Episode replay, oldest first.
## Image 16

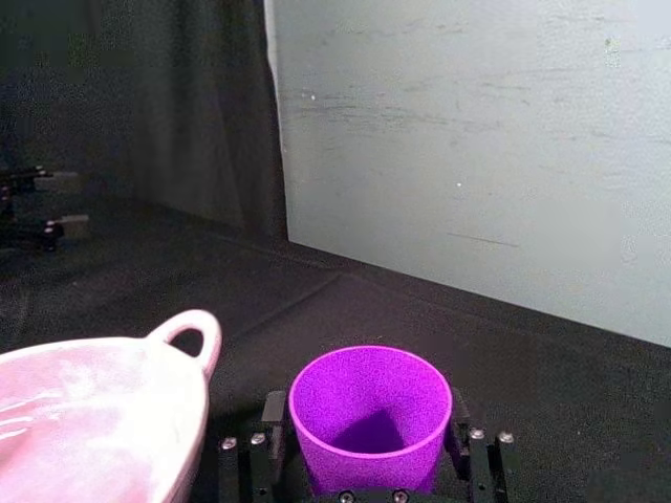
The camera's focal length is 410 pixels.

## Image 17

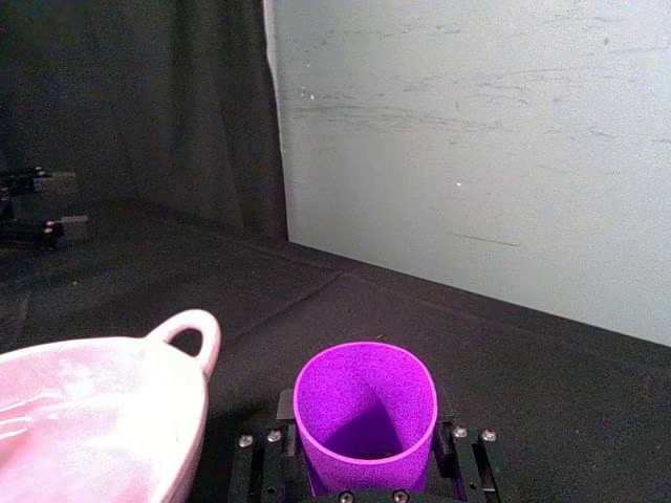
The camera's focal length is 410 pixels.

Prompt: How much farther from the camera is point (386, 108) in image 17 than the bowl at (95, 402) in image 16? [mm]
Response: 499

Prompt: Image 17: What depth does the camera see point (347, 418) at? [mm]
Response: 169

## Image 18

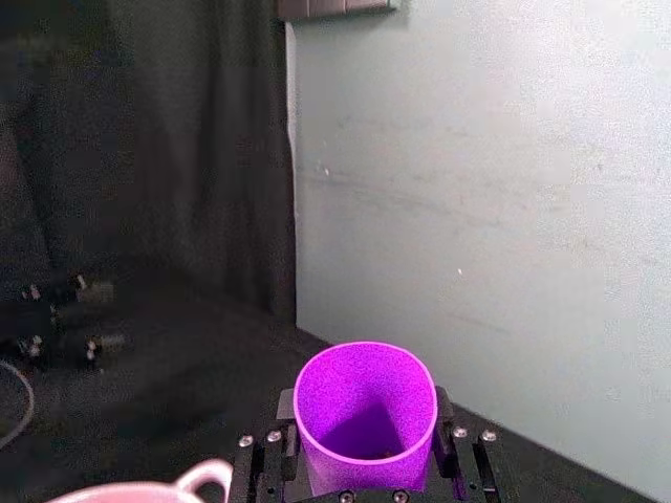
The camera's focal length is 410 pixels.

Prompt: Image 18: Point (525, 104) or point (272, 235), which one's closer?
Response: point (525, 104)

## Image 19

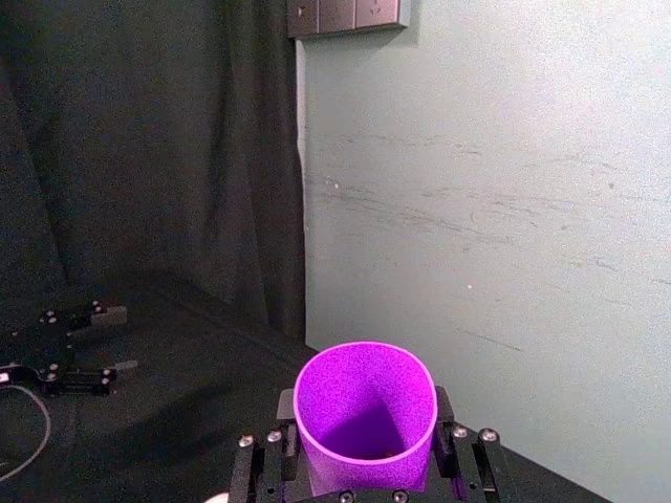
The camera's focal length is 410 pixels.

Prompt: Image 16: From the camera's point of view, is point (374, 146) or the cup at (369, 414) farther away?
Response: point (374, 146)

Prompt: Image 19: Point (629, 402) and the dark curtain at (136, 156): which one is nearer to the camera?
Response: point (629, 402)

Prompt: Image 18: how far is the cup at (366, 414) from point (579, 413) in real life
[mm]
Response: 663

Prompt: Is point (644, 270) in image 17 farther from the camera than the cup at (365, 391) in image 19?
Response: Yes.

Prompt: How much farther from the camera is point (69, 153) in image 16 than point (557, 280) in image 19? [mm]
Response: 117

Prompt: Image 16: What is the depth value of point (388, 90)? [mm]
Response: 724

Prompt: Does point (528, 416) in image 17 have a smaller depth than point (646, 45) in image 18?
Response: Yes.

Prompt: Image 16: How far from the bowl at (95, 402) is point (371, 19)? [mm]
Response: 705

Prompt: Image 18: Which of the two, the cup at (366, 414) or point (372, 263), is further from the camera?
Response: point (372, 263)

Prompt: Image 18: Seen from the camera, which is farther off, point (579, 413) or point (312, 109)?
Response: point (312, 109)

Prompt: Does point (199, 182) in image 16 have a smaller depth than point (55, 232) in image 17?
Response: No.

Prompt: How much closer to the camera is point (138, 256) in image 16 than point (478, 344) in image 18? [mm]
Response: 231

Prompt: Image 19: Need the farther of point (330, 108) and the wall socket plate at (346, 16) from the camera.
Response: point (330, 108)

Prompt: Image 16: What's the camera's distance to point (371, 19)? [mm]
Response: 704

